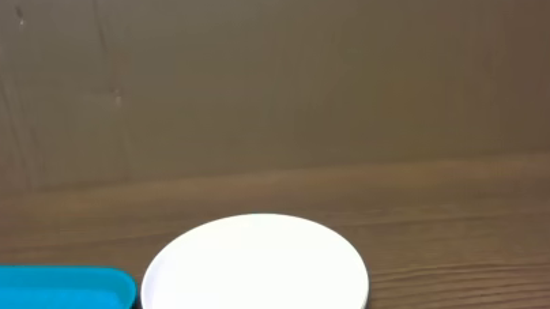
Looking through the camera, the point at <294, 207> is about 528 millimeters away.
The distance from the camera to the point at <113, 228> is 510 millimeters.
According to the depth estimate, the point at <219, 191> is 583 millimeters from the camera.
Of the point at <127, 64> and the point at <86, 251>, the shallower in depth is the point at <86, 251>.
